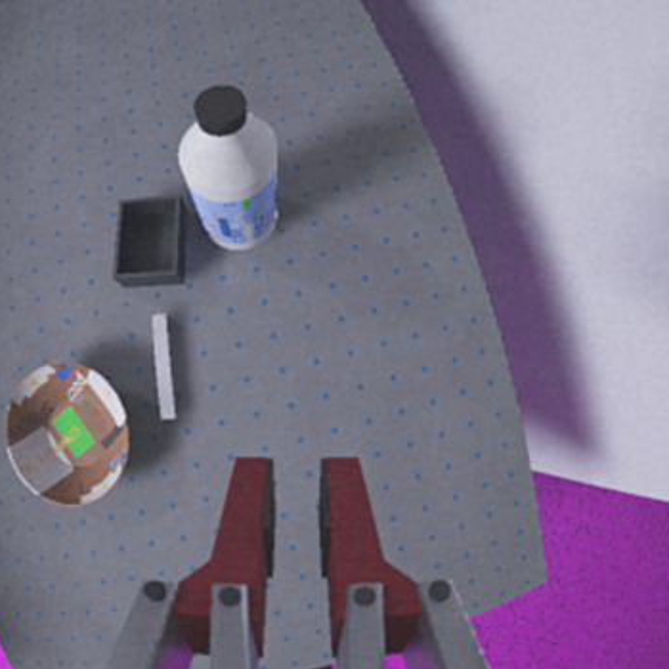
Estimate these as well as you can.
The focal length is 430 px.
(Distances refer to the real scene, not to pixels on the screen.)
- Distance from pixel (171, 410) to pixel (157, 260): 13.0 cm
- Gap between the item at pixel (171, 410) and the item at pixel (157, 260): 2.8 cm
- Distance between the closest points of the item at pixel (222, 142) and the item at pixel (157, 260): 1.6 cm
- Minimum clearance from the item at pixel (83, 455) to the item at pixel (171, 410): 3.0 cm
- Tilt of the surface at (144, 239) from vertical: 90°
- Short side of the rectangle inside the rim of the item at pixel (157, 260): 4.8 cm
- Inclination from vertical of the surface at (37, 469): 46°
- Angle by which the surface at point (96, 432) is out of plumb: 88°
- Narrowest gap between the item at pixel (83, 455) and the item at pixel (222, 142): 14.7 cm
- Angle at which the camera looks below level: 79°
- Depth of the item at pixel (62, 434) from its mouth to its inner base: 2.8 cm
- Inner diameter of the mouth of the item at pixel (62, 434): 11.6 cm
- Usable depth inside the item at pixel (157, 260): 2.8 cm
